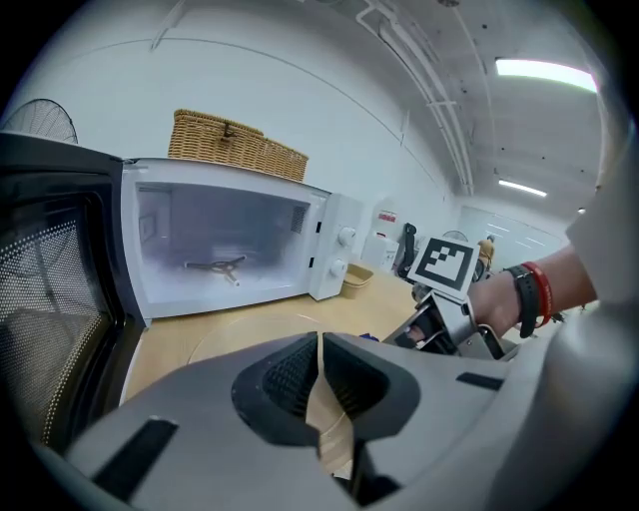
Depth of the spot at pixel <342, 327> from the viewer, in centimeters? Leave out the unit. 29.3
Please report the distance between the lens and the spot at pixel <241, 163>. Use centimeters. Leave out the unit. 24.5
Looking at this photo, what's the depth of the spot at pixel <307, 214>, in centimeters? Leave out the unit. 29.5
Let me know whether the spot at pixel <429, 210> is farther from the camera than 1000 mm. yes
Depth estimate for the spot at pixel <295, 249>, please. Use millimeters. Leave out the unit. 335
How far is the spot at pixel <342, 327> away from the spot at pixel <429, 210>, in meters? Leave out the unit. 3.487
